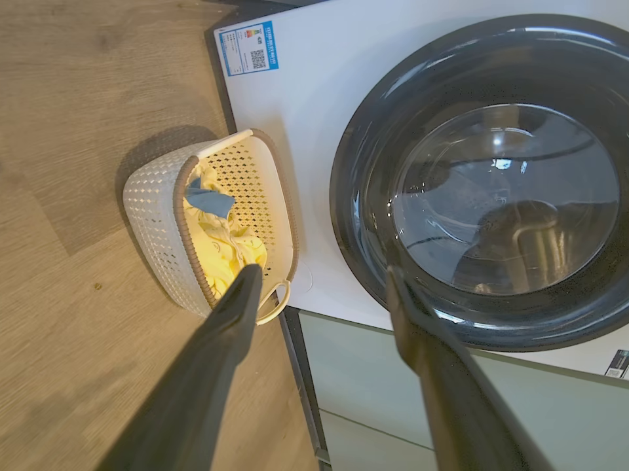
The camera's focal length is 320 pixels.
How far off is the spot at column 94, row 371 from whoever took this picture in centimetres? Answer: I'd say 45.4 centimeters.
Say whether the spot at column 370, row 142 sits closer to the lens than the spot at column 19, row 159 does. Answer: no
Quick check: how far is the spot at column 370, row 142 from the spot at column 441, row 144 in centimetres? Answer: Just about 10.6 centimeters.
Find which of the spot at column 228, row 82 and the spot at column 595, row 176 lies farther from the camera. Answer: The farther one is the spot at column 228, row 82.
Estimate how far from the lens the spot at column 441, row 144 is. [centimetres] Answer: I'd say 46.6 centimeters.
